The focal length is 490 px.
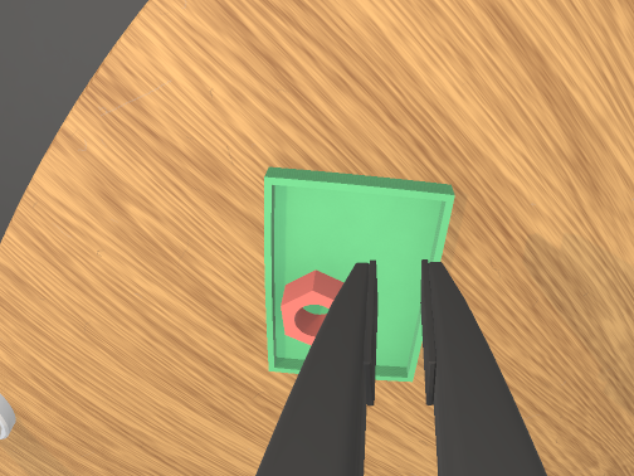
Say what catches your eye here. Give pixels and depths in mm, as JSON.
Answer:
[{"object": "tray", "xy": [344, 236], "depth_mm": 271}, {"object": "nut", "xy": [303, 295], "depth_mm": 270}]

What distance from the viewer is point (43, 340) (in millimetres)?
350

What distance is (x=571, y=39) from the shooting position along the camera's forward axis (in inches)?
7.97

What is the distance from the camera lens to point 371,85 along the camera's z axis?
0.228 meters

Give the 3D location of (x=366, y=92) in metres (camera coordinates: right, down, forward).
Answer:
(0.023, -0.071, 0.231)

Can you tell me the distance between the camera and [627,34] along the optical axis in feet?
0.641

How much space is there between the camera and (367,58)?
22.2cm

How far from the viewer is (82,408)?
39.3 cm

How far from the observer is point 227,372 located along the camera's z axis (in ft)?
1.128

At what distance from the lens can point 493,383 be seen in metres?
0.094
